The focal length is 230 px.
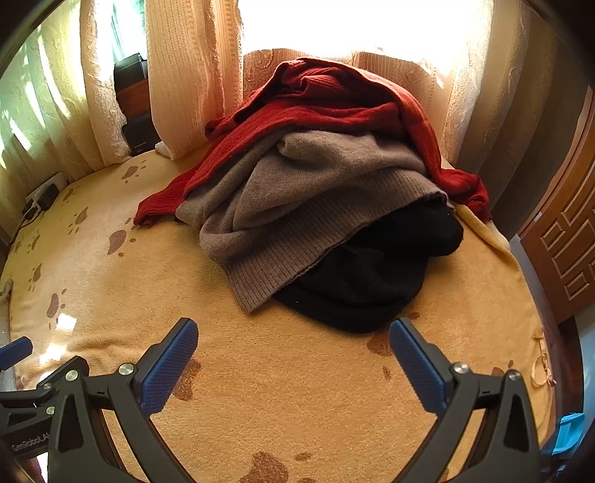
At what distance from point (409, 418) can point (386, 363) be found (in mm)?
60

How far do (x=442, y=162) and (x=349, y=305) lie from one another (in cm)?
36.1

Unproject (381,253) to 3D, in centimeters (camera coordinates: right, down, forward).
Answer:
(8.1, 0.0, 19.9)

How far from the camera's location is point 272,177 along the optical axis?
0.193 m

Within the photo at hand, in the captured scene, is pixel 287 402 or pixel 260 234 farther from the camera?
pixel 260 234

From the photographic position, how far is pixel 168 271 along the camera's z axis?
23.6 centimetres

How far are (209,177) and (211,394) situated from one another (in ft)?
0.695

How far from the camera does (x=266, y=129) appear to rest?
0.186 meters

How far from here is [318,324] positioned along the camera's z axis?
20.1 cm

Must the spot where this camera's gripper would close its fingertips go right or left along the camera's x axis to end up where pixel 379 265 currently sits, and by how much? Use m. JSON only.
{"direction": "right", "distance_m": 0.075}

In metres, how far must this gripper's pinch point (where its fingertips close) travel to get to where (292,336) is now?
0.076

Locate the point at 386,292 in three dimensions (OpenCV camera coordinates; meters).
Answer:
(0.078, 0.033, 0.180)

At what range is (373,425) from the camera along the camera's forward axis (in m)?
0.146

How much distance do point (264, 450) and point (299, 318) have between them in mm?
127

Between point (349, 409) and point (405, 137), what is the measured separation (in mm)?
283

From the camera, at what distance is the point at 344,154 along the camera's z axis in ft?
0.569

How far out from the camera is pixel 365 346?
0.187 meters

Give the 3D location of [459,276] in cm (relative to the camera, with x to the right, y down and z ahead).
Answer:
(19.6, 2.7, 21.9)

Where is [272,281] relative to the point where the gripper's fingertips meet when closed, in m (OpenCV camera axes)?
(-0.019, -0.012, 0.075)

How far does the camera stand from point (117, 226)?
28.3 cm

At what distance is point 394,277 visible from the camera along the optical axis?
0.619 feet

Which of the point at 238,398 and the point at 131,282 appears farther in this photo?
the point at 131,282

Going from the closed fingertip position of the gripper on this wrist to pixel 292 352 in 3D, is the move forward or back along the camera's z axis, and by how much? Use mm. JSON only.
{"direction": "forward", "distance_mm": 58}

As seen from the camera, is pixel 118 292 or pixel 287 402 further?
pixel 118 292

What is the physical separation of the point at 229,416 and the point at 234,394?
0.85 inches
